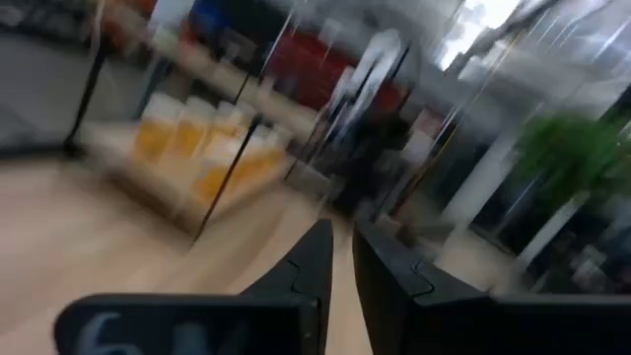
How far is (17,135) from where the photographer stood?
368 mm

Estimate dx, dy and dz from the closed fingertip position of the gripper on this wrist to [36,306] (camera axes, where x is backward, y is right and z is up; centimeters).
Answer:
(-13.0, -22.3, -7.6)

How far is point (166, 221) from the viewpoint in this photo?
384 millimetres

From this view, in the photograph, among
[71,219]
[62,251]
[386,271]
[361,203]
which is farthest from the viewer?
[361,203]

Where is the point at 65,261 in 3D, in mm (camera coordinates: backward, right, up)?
(-285, -227, -73)

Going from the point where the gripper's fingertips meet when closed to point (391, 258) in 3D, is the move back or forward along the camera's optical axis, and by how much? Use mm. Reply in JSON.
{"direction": "back", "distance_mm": 34}

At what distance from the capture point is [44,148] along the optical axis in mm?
381

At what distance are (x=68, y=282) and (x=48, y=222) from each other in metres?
0.082

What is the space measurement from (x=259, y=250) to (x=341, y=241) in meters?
0.247

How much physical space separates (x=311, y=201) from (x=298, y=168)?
8.8 centimetres

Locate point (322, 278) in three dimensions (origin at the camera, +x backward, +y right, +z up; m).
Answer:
(-0.066, 0.001, -0.020)

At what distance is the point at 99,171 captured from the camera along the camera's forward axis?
39.5 centimetres

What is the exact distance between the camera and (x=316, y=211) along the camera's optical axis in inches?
30.20

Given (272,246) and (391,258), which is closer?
(391,258)

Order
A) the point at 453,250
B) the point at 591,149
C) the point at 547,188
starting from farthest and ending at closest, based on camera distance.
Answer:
1. the point at 453,250
2. the point at 547,188
3. the point at 591,149

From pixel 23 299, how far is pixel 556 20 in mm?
2657

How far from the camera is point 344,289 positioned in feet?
1.682

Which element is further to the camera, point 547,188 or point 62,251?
point 547,188

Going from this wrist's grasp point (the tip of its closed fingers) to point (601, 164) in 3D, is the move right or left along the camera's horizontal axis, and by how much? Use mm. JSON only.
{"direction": "right", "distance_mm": 438}

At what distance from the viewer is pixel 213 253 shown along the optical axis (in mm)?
411

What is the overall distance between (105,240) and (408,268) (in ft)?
1.177

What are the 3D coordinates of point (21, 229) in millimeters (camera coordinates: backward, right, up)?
(-289, -271, -44)

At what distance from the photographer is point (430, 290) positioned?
0.061 metres

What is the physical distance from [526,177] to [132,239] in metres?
0.645

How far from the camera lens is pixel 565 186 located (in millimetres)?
543

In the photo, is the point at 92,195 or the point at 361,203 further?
the point at 361,203

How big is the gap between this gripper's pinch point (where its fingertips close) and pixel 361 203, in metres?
0.660
